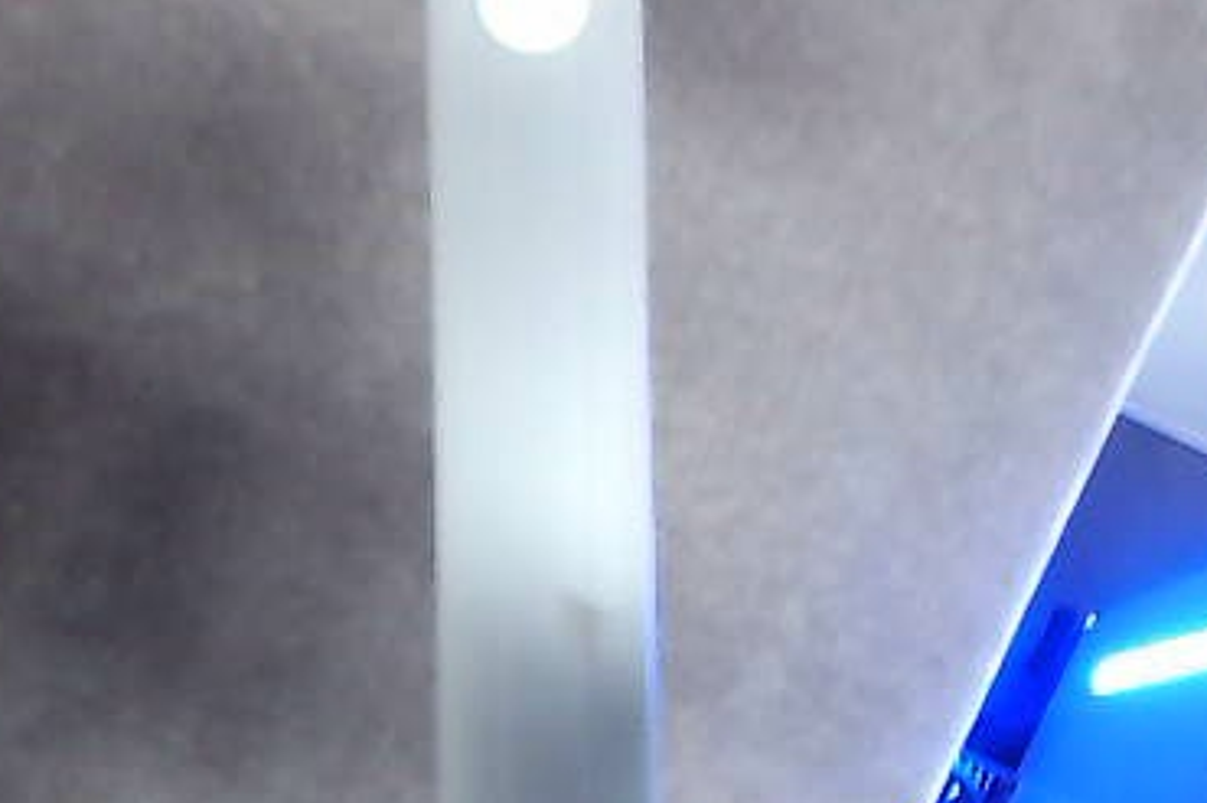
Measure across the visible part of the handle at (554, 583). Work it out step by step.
Real size ~ 1.7 cm
Edge pixels: (436, 586), (655, 582)
Size in pixels = sqrt((655 - 436)**2 + (586 - 582)**2) = 219 px
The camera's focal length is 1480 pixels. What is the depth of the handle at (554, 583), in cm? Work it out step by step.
Depth = focal length * real size / size in pixels = 1480 * 1.7 / 219 = 11.5 cm
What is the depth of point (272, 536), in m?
0.237
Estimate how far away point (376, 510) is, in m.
0.237
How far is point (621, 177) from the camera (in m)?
0.114
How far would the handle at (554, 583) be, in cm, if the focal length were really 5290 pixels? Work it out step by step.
Depth = focal length * real size / size in pixels = 5290 * 1.7 / 219 = 41.1 cm
